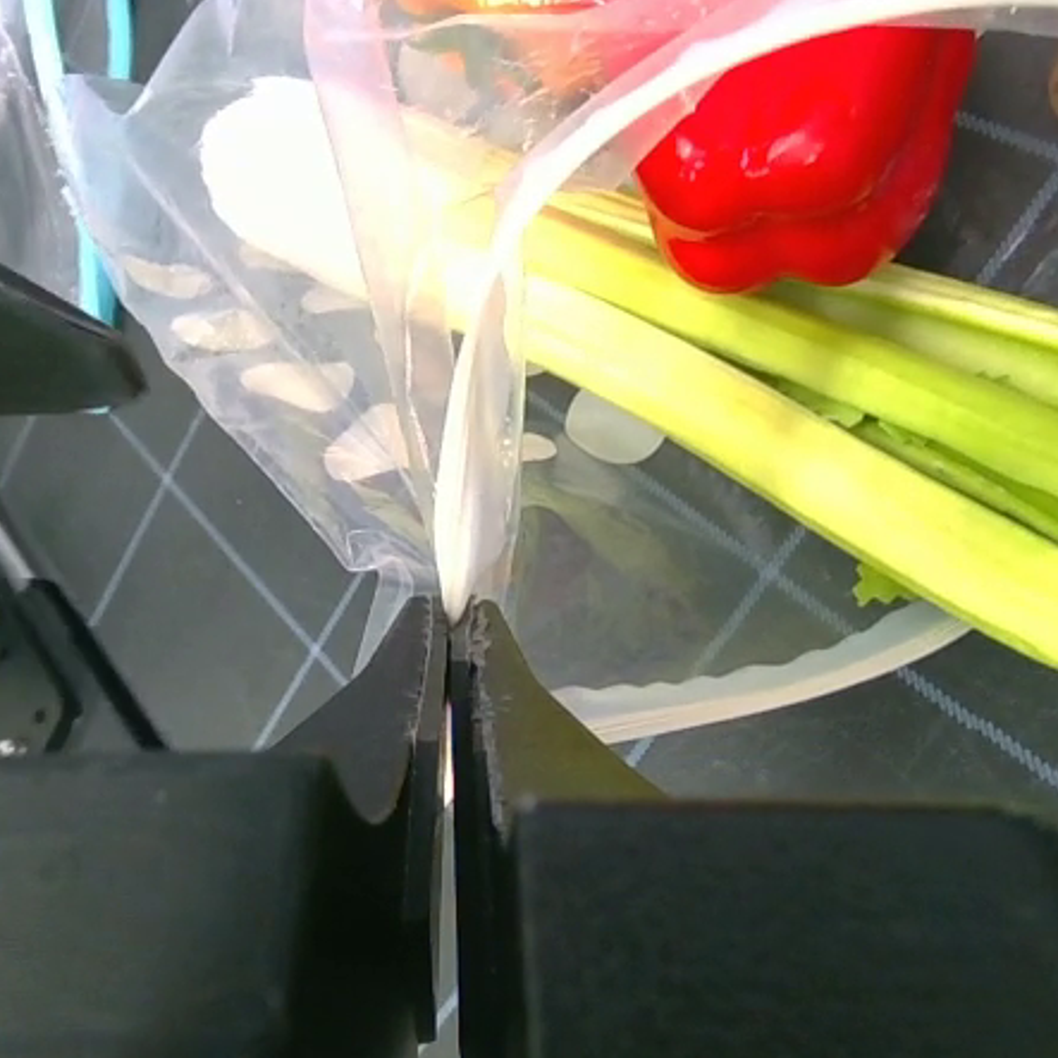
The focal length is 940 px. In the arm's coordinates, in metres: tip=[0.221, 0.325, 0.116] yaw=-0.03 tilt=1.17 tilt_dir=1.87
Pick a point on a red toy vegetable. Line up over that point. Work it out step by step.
Red toy vegetable: at (803, 170)
Going straight down, the gripper lands at: (701, 645)
Gap right in the image ≈ 0.051 m
Gap up in the image ≈ 0.075 m
Image right, in the arm's axes = (cos(yaw), sin(yaw)) = (cos(-0.03), sin(-0.03)) = (1.000, -0.030)
Image up, in the arm's axes = (-sin(yaw), cos(yaw)) = (0.030, 1.000)
Move = gap right · image right + gap up · image up = 0.051 · (1.000, -0.030) + 0.075 · (0.030, 1.000) = (0.053, 0.073) m
Target = tip + move = (0.221, 0.325) + (0.053, 0.073) = (0.274, 0.398) m
Distance to move = √(0.053² + 0.073²) = 0.090 m
Lined up to begin with (within 0.02 m)? 0.090 ≥ 0.02, so no
